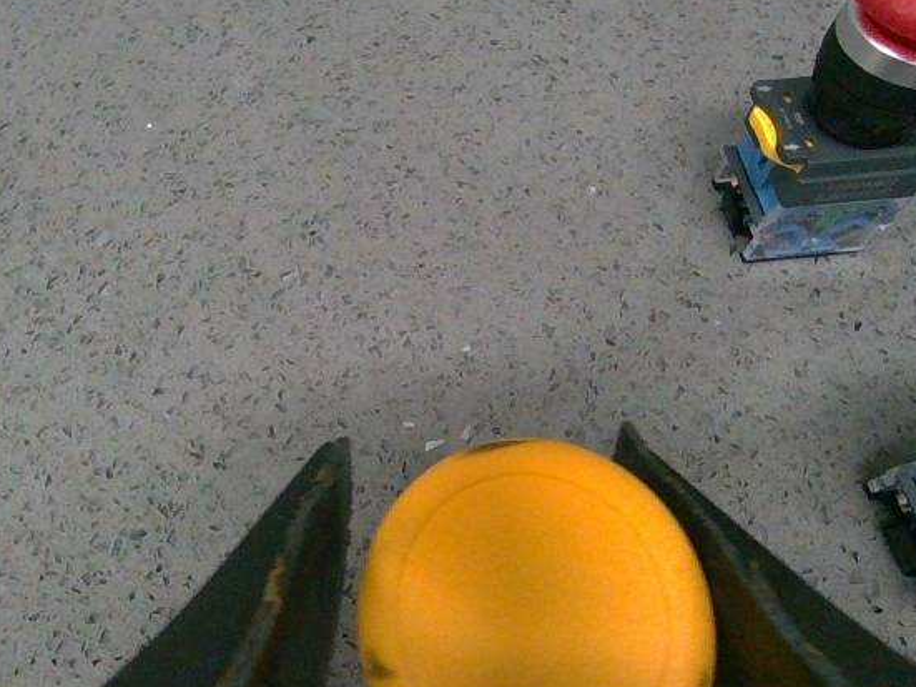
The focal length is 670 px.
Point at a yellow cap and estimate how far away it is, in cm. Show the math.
Position in the image: (531, 578)
Opposite edges: (364, 571), (702, 571)
Size in the image = 702 - 364 = 338 px
True size ≈ 3.7 cm
Distance = focal length · true size / size in the image = 670 · 3.7 / 338 = 7.3 cm
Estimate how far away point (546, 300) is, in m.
0.173
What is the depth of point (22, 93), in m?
0.223
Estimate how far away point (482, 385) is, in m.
0.163
